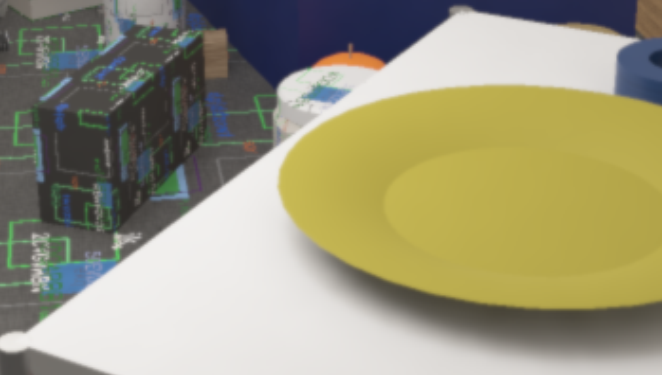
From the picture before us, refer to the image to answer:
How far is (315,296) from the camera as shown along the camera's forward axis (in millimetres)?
594

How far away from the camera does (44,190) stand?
105.3 cm

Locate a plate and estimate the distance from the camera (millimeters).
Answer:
[535, 196], 661 millimeters

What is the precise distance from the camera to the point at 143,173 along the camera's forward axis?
3.548 feet

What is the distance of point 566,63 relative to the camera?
806mm

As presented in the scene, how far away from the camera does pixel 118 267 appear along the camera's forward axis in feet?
2.008

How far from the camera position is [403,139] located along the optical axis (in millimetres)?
699

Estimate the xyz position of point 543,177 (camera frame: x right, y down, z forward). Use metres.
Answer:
(0.090, -0.005, 0.677)

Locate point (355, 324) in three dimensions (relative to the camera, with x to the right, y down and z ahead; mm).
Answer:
(9, 50, 575)

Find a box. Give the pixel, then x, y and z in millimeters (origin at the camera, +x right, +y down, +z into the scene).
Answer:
[120,127], at (-141, -40, 1034)

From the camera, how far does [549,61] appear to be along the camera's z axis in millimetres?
808

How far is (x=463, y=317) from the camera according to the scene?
0.581 meters
